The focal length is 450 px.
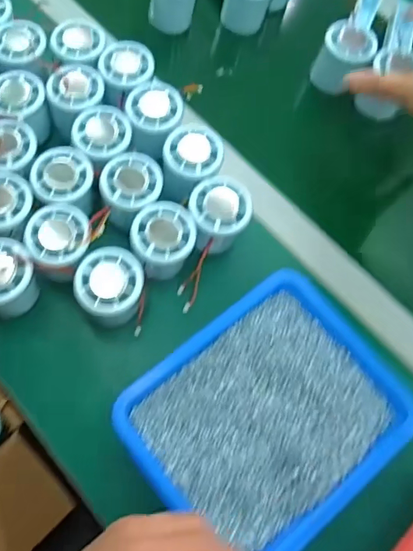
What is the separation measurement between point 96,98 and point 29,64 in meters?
0.09

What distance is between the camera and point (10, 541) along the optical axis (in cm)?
44.0

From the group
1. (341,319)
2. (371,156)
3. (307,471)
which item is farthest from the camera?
(371,156)

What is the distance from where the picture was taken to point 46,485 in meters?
0.46

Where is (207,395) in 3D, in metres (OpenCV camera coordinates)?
(-0.001, 0.104, 0.403)

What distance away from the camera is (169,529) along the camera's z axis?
28.6 centimetres

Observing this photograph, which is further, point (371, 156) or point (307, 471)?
point (371, 156)

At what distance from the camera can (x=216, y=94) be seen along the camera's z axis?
68.6cm

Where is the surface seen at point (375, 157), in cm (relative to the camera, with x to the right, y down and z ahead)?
(21.8, -15.7, 62.5)

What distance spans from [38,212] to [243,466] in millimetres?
279

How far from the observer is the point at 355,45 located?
0.52 meters

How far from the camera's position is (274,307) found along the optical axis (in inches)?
17.15

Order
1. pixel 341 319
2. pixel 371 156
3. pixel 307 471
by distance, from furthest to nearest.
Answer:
pixel 371 156, pixel 341 319, pixel 307 471

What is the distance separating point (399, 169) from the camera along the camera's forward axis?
0.61 m

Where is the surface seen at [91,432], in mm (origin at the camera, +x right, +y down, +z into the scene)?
(-99, 134, 380)

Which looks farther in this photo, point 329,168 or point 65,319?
point 329,168

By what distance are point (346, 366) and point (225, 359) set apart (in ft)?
0.35

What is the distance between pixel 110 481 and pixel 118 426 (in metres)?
0.05

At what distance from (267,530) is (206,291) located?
211 mm

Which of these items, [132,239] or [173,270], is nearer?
[132,239]

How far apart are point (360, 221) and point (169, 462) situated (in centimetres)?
43.1

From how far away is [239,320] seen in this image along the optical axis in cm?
42.7

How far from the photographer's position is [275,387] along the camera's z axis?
1.362ft
